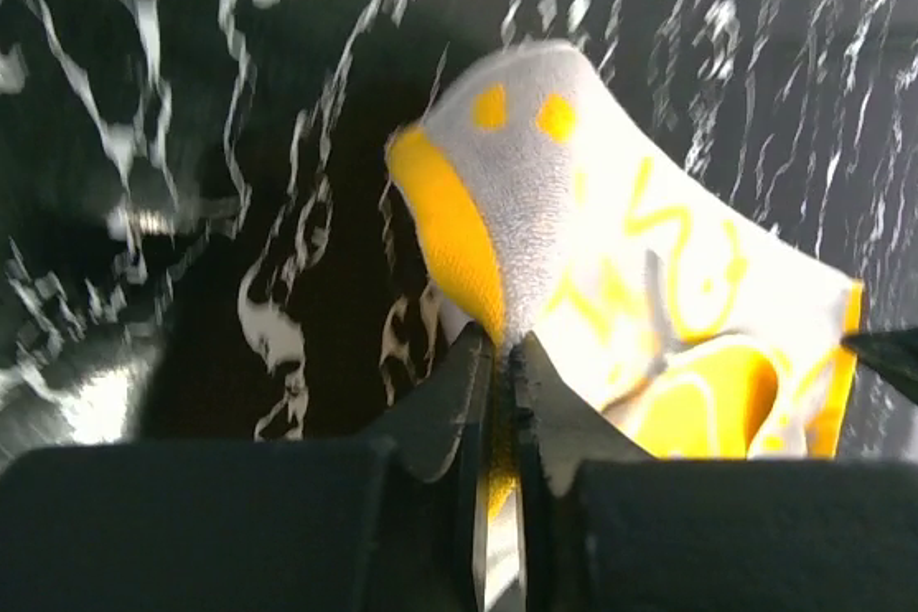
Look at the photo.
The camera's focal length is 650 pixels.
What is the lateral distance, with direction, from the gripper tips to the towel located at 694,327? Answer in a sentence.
Laterally, the towel located at 694,327 lies away from the gripper tips by 0.105 meters right.
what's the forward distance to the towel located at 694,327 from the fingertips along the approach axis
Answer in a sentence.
Moving straight along its axis, the tool tip reaches the level of the towel located at 694,327 after 0.126 meters.
